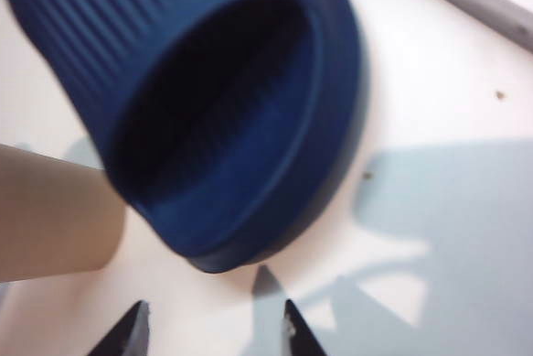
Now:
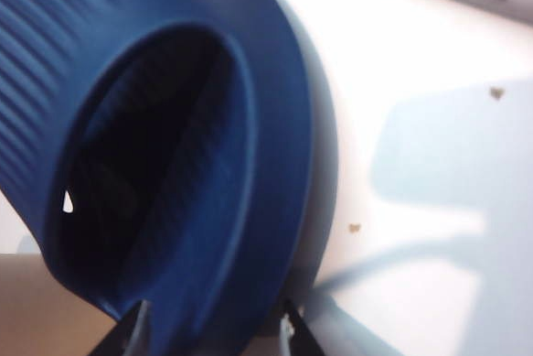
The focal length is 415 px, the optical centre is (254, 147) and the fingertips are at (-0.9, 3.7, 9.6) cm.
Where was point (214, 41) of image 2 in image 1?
[295, 9]
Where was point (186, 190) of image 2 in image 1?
[230, 125]
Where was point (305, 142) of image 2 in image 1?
[352, 105]
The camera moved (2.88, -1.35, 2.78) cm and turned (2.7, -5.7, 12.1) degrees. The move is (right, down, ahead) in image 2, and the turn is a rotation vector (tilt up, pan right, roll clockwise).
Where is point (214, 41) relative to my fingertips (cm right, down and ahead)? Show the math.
Match in image 1: (295, 9)
Lens distortion: small
With the camera's turn undone = (295, 9) rotated by (-2.7, 5.7, -12.1) degrees = (308, 19)
Parallax in x = 308 - 214 = 94 px
Pixels from centre = 308 - 254 = 54 px
Depth = (focal length * move right - pixels from centre * move ahead) / parallax = (415 * 2.88 - 54 * 2.78) / 94 = (1195.2 - 150.12) / 94 = 1045.08 / 94 = 11.1 cm
Right of the camera = (x - centre x) * depth / focal length = (214 - 254) * 11.1 / 415 = -1.1 cm
Down from the camera = (y - centre y) * depth / focal length = (41 - 147) * 11.1 / 415 = -2.8 cm
From the fingertips = (right, down, depth) - fingertips = (-1.1, -2.8, 11.1) - (-0.9, 3.7, 9.6) = (-0.2, -6.5, 1.5) cm
Between the fingers? no
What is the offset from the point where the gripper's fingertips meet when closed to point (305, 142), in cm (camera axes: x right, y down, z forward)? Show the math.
Match in image 1: (352, 105)
Lens distortion: small
With the camera's turn undone = (352, 105) rotated by (-2.7, 5.7, -12.1) degrees = (387, 99)
Parallax in x = 387 - 305 = 82 px
Pixels from centre = 387 - 254 = 133 px
Depth = (focal length * move right - pixels from centre * move ahead) / parallax = (415 * 2.88 - 133 * 2.78) / 82 = (1195.2 - 369.74) / 82 = 825.46 / 82 = 10.1 cm
Right of the camera = (x - centre x) * depth / focal length = (305 - 254) * 10.1 / 415 = 1.2 cm
Down from the camera = (y - centre y) * depth / focal length = (142 - 147) * 10.1 / 415 = -0.1 cm
From the fingertips = (right, down, depth) - fingertips = (1.2, -0.1, 10.1) - (-0.9, 3.7, 9.6) = (2.1, -3.8, 0.5) cm
Between the fingers? no
